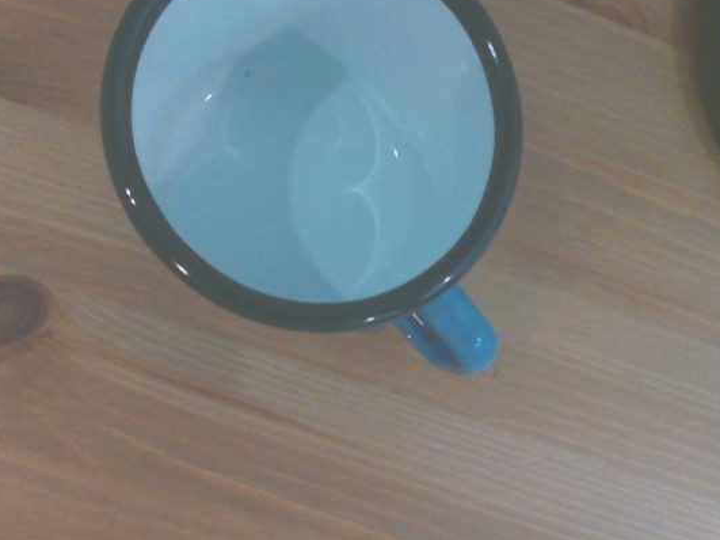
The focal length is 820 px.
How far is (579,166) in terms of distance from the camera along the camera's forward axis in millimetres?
271

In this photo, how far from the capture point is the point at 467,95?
20.2cm

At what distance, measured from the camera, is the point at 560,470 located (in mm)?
262

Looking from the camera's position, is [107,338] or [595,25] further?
[595,25]

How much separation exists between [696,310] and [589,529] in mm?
80

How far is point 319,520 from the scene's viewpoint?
0.247 metres

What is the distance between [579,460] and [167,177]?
156 mm

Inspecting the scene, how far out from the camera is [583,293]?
10.57 inches

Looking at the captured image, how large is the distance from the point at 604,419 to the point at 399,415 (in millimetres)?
67

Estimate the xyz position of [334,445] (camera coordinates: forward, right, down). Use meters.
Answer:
(0.250, -0.008, 0.053)

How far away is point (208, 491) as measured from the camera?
243 mm

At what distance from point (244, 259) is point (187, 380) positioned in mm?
39

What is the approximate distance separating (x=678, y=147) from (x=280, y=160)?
134 mm

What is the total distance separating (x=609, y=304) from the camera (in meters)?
0.270

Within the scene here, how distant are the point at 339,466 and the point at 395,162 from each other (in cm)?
9.5

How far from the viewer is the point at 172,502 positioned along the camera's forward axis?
0.241 meters

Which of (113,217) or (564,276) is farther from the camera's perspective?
(564,276)

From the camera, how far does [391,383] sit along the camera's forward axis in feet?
0.836

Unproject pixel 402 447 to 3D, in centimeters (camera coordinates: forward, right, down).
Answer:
(25.4, 1.3, 5.4)

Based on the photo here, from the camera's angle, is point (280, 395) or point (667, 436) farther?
point (667, 436)

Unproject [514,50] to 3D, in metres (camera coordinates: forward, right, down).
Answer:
(0.270, 0.051, -0.072)
